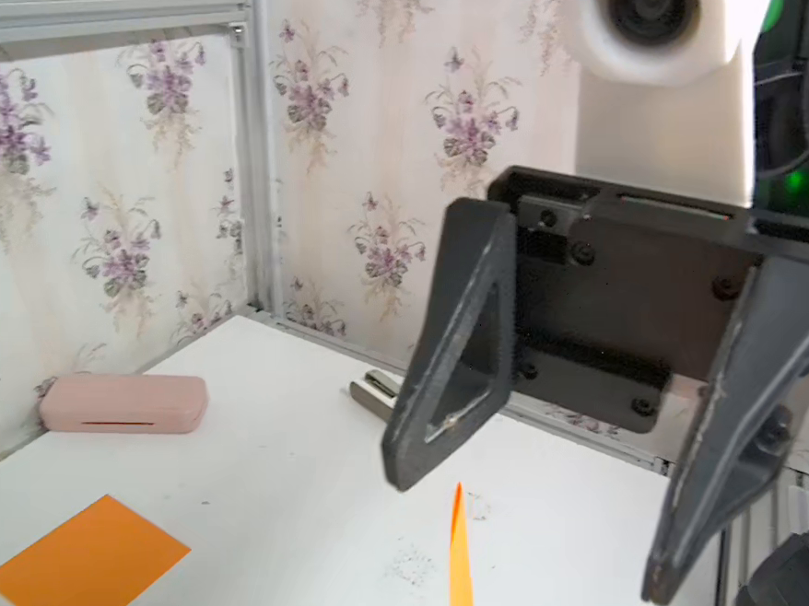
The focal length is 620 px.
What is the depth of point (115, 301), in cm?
76.6
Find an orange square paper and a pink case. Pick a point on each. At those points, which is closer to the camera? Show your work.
Orange square paper: pixel (88, 568), depth ≈ 55.1 cm
Pink case: pixel (88, 403), depth ≈ 68.9 cm
Comparison: 55.1 < 68.9
Answer: orange square paper
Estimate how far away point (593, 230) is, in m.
0.185
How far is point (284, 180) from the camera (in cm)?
91.8
